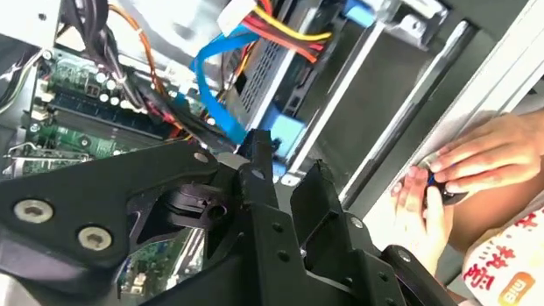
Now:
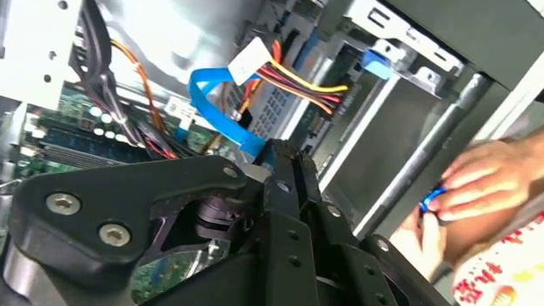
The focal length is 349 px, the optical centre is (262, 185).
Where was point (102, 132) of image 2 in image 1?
[107, 98]
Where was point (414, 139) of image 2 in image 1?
[401, 92]
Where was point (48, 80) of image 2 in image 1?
[43, 18]
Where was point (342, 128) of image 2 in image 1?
[329, 80]
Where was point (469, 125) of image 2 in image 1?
[456, 76]
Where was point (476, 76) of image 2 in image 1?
[461, 24]
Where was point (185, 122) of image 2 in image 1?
[184, 87]
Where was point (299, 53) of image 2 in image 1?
[289, 10]
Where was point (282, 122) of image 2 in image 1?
[271, 76]
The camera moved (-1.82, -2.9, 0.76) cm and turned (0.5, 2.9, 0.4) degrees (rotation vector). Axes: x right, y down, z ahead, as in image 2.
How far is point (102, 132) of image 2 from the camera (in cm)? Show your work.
Match in image 1: (107, 98)
Lens distortion: small
Without the rotation = (107, 98) rotated by (-0.5, -2.9, -0.4) degrees = (85, 100)
Disparity in y = 100 - 132 = -32 px
Pixels from centre = 100 - 185 = -85 px
Depth = (focal length × move down - pixels from centre × move ahead) / disparity = (349 × (-2.9) - (-85) × 0.76) / (-32) = (-1012.1 - (-64.6)) / (-32) = -947.5 / (-32) = 29.6 cm
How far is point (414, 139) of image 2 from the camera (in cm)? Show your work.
Match in image 1: (401, 92)
Lens distortion: small
Without the rotation = (401, 92) rotated by (-0.5, -2.9, -0.4) degrees = (380, 96)
Disparity in y = 96 - 139 = -43 px
Pixels from centre = 96 - 185 = -89 px
Depth = (focal length × move down - pixels from centre × move ahead) / disparity = (349 × (-2.9) - (-89) × 0.76) / (-43) = (-1012.1 - (-67.64)) / (-43) = -944.46 / (-43) = 22.0 cm
